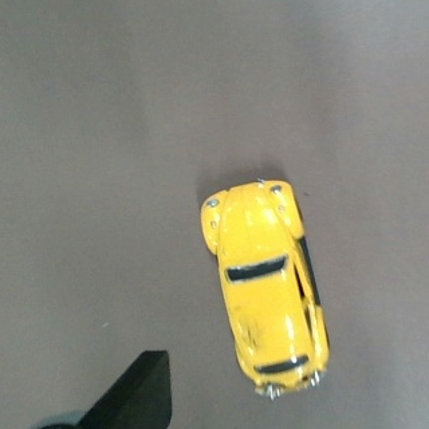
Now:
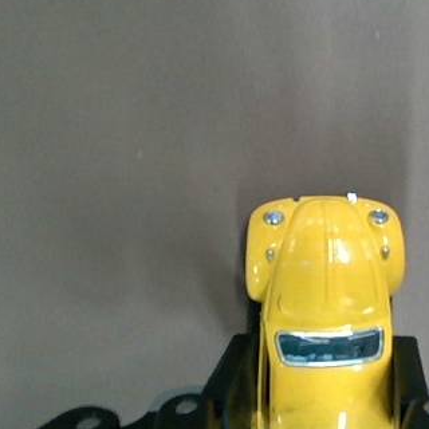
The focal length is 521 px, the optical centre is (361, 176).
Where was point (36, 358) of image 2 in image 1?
out of view
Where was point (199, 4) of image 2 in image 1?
[210, 337]
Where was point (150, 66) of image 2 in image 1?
[191, 375]
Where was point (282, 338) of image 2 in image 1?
moved
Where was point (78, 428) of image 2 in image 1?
on the gripper
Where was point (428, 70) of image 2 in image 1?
[347, 339]
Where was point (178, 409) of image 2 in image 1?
on the gripper
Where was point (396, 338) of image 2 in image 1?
on the gripper
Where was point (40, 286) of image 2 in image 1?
out of view
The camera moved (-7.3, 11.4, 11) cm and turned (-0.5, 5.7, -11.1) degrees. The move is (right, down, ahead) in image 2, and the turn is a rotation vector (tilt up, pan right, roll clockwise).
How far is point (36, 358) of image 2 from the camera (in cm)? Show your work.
In image 1: out of view, so can't triangulate
Estimated depth ~ 15.9 cm
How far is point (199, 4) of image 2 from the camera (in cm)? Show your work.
In image 1: (210, 337)
Lens distortion: small
With the camera's turn undone = (210, 337) rotated by (0.5, -5.7, 11.1) degrees = (123, 300)
Shift in y = 300 - 4 = 296 px
Pixels from centre = 300 - 176 = 124 px
Depth = (focal length * move down - pixels from centre * move ahead) / shift = (521 * 11.4 - 124 * 11) / 296 = (5939.4 - 1364) / 296 = 4575.4 / 296 = 15.5 cm
